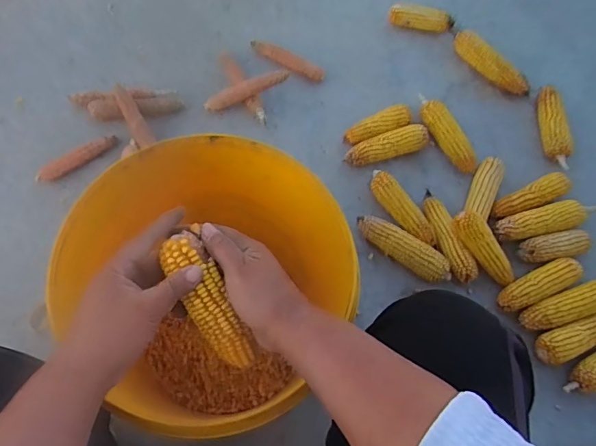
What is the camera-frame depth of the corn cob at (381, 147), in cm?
90.7
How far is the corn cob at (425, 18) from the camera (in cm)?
105.1
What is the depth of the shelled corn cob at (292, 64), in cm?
98.5
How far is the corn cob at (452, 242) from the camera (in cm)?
83.6
